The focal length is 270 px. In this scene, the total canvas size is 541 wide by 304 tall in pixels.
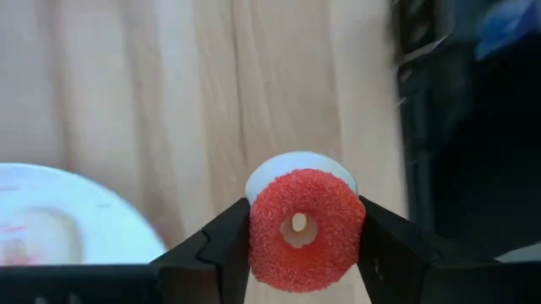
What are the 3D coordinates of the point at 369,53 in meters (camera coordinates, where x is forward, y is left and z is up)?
(0.212, -0.076, 0.079)

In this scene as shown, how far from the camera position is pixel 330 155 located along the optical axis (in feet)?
0.682

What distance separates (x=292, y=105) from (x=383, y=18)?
0.101m

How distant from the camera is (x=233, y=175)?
20.0 cm

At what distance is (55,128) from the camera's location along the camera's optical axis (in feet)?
0.616

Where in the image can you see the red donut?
[305, 228]

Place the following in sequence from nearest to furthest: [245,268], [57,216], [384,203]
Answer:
[245,268] → [57,216] → [384,203]

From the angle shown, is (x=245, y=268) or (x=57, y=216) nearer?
(x=245, y=268)

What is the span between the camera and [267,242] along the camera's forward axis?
87 millimetres

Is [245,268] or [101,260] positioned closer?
[245,268]

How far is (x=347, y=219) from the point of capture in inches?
3.45

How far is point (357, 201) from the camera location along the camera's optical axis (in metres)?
0.090

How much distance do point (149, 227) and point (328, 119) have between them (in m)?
0.147

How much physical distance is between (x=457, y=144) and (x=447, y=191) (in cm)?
3.8

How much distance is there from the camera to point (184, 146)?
197 mm

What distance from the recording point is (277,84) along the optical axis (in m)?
0.204

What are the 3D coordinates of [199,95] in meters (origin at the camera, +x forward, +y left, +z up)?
(0.198, 0.053, 0.043)

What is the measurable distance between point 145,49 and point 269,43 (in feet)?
0.293
